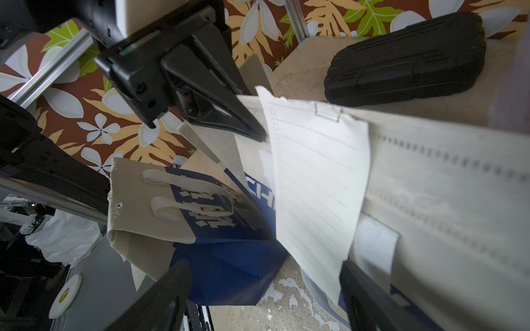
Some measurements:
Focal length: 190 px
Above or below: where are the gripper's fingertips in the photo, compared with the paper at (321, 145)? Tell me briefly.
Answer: In the photo, the gripper's fingertips are below the paper at (321, 145).
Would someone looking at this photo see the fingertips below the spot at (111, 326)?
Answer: No.
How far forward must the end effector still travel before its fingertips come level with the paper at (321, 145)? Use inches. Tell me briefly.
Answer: Around 0.7 inches to go.
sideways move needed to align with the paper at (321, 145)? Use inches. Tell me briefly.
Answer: 1.0 inches right or so.
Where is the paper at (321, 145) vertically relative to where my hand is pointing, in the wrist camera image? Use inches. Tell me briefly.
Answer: 2.2 inches up in the wrist view.
